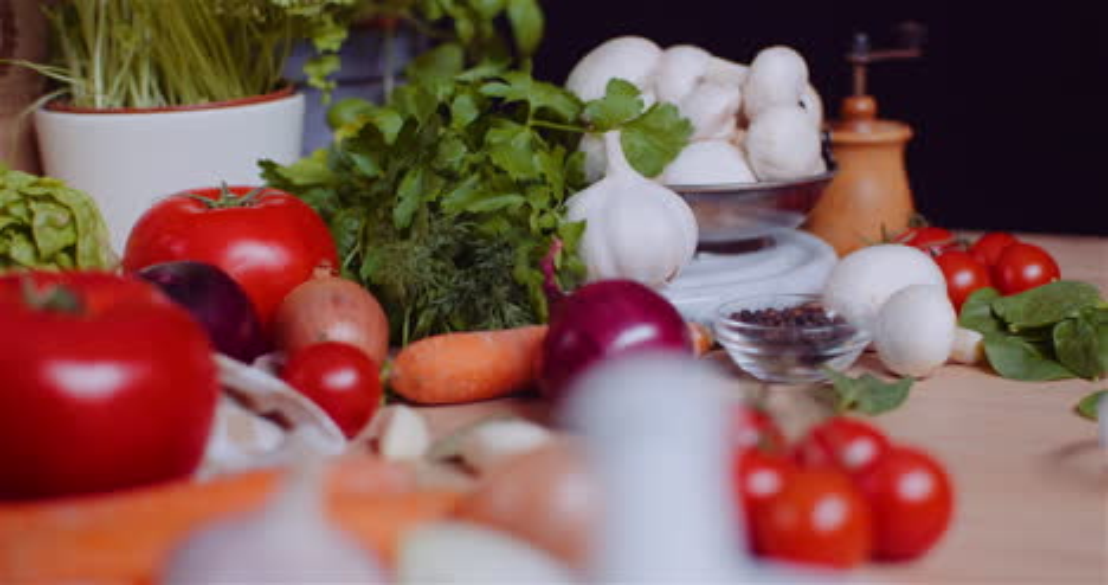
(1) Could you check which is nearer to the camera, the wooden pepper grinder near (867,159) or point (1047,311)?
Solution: point (1047,311)
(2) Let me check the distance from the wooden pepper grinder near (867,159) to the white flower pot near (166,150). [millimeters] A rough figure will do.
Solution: 422 mm
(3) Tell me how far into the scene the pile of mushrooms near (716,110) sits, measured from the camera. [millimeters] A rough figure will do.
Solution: 1005 mm
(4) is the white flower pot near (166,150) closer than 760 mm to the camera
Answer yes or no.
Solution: no
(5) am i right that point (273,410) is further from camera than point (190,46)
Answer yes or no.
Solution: no
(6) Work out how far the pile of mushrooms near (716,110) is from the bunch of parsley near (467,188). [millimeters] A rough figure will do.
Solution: 149 mm
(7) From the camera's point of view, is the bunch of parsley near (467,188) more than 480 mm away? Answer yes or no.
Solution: yes
